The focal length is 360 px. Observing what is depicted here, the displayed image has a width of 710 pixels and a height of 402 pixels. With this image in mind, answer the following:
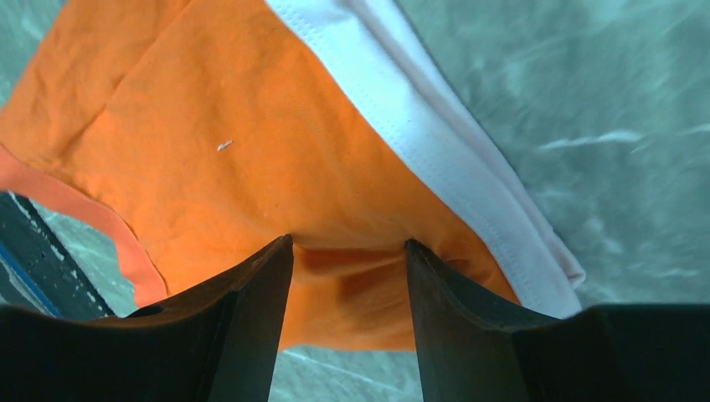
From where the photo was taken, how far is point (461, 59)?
4.40 inches

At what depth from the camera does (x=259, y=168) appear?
0.479ft

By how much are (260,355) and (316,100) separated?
83 millimetres

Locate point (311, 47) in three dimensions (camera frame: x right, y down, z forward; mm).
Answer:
(-15, -47, 111)

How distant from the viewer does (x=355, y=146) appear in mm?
127

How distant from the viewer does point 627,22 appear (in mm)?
95

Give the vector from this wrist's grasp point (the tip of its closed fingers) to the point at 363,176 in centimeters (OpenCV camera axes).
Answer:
(0.7, -2.7, -1.9)

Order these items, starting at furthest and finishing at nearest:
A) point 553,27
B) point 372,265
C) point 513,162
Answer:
point 372,265 > point 513,162 > point 553,27

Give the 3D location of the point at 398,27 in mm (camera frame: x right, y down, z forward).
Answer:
(11, -52, 110)

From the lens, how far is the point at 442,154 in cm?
11.7

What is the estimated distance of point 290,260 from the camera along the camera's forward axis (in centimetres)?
14.3

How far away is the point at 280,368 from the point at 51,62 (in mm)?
205

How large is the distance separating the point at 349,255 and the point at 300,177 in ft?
0.13

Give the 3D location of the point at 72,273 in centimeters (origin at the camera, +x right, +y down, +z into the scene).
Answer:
(-20.7, 5.3, 25.7)

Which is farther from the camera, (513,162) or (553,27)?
(513,162)

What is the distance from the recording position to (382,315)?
0.17 metres

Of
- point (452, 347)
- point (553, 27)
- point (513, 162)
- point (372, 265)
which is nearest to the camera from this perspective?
point (452, 347)

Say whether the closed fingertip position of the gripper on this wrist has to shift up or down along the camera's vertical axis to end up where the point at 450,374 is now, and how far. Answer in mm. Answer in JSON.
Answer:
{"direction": "down", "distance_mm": 17}

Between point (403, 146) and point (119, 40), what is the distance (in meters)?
0.12

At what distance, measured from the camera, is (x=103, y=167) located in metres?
0.18

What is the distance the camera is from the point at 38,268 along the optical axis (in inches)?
10.54

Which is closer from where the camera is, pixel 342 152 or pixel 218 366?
pixel 218 366

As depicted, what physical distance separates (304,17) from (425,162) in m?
0.06

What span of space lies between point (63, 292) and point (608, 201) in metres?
0.36

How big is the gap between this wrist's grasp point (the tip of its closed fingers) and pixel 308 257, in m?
0.02

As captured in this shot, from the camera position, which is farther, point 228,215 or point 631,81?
point 228,215

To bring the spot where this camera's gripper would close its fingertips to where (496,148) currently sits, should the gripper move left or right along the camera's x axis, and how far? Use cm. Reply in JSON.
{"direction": "right", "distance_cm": 5.1}
